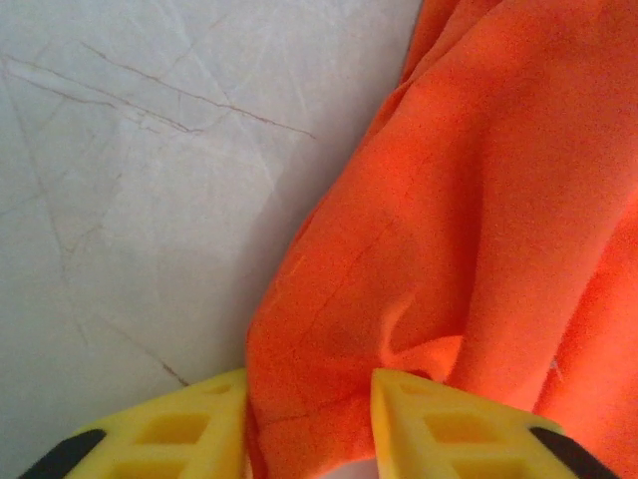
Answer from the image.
Input: Depth reading at the spot at (523, 125) in mm?
Output: 86 millimeters
Input: Find the distance between the spot at (53, 89) and the camera. [mm]
Output: 61 millimeters
Input: Camera-wise, the spot at (494, 251) or the spot at (59, 448), which is closer?
Output: The spot at (59, 448)
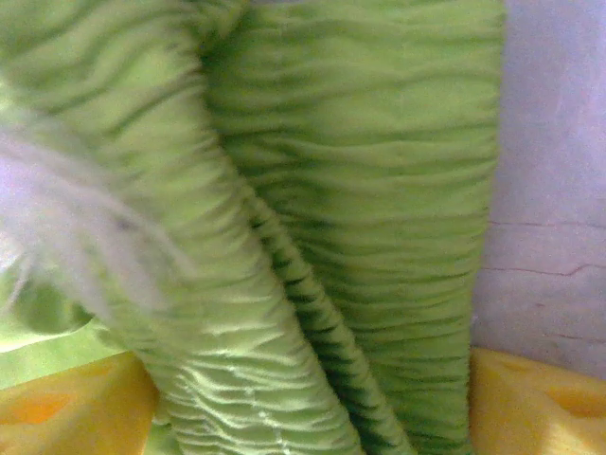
Input: Depth reading at the spot at (261, 47) in mm?
Output: 69 millimeters
Input: Find the distance between the spot at (257, 356) and the camera. [mm]
Output: 68 millimeters
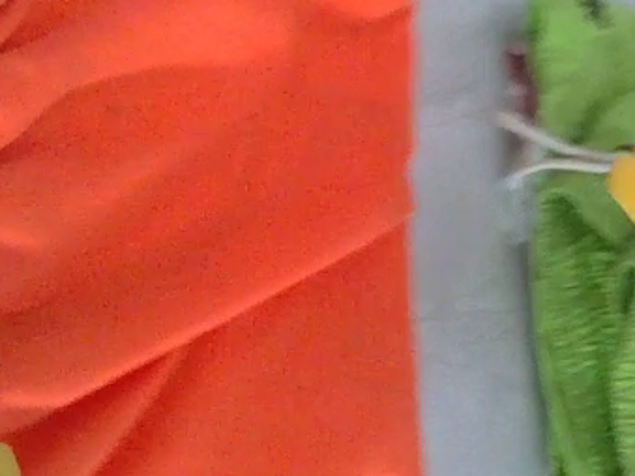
Input: Depth reading at the spot at (210, 411) in mm?
Output: 239 millimeters
Input: Find the distance between the spot at (220, 17) and the camera. [mm]
Output: 232 millimeters
